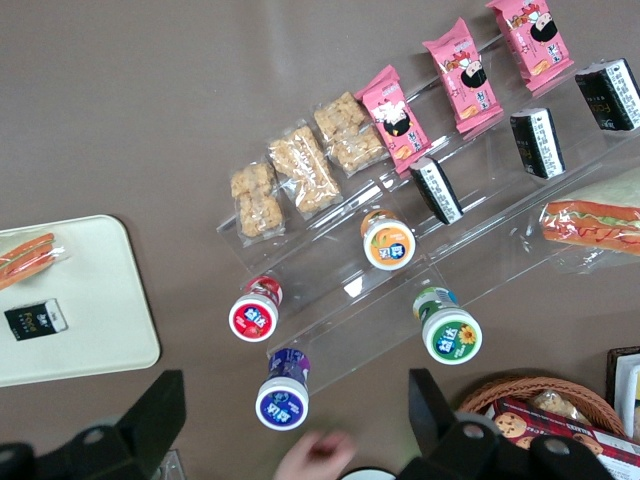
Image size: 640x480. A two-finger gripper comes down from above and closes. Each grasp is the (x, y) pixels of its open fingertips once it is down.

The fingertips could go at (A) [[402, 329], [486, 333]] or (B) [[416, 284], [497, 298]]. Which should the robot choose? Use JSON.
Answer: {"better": "A", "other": "slips"}

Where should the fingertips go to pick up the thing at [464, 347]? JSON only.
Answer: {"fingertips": [[407, 321], [483, 316]]}

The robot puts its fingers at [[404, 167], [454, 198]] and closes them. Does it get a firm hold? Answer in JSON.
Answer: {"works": false, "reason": "finger_hits_object"}

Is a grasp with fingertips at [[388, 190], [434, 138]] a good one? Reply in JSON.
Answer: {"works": false, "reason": "slips"}

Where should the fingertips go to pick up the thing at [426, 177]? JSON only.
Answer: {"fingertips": [[413, 200], [452, 177]]}

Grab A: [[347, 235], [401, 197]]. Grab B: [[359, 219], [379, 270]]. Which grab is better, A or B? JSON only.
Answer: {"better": "B", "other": "slips"}

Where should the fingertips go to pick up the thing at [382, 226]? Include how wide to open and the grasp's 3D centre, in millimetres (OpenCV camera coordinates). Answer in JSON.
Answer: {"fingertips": [[357, 254], [415, 224]], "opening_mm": 75, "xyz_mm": [71, -1, 445]}

